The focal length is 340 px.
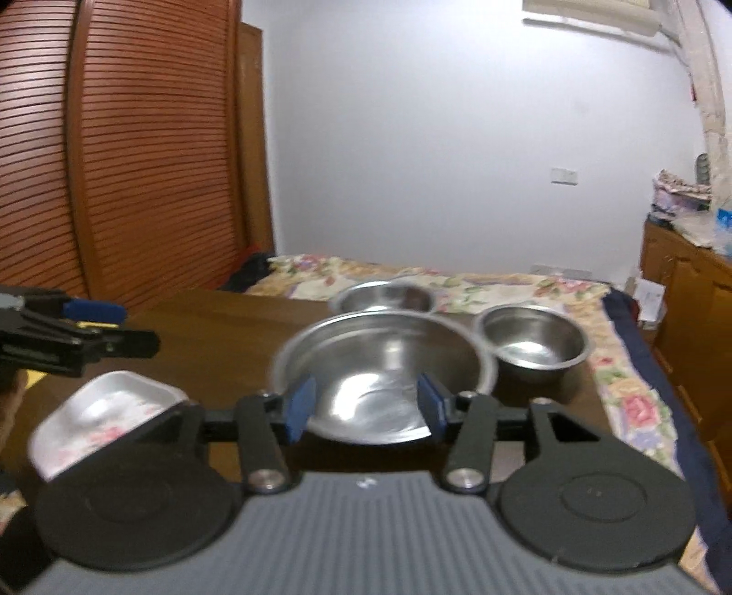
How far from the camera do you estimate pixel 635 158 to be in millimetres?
1433

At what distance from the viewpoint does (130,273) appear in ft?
2.752

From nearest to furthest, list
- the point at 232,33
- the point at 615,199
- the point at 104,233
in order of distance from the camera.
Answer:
the point at 104,233
the point at 232,33
the point at 615,199

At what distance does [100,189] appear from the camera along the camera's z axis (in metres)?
0.685

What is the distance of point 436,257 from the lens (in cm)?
213.5

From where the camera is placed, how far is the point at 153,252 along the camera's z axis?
92.0 cm

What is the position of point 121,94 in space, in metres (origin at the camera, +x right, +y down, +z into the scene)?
(-0.729, -0.600, 0.651)

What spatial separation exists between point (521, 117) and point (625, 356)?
4.994 feet

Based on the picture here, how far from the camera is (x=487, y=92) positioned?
5.353 ft

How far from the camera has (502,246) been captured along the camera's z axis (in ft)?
6.434

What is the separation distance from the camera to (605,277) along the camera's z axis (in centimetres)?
177.7

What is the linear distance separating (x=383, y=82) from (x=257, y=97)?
87.8 cm

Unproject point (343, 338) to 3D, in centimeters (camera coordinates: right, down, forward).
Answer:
(-2.3, 3.8, 32.1)

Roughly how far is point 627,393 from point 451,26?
2.095 meters

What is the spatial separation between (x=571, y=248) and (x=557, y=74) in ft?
3.559

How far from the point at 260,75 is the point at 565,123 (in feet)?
6.668

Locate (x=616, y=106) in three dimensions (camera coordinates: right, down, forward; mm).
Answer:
(1490, -1148, 1358)

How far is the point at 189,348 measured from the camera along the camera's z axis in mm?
394

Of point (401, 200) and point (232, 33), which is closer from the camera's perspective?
point (232, 33)

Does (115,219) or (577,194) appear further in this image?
(577,194)

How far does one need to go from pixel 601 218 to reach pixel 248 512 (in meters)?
2.233

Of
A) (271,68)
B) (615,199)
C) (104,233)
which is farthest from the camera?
(271,68)

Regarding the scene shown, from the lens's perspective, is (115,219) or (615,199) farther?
(615,199)
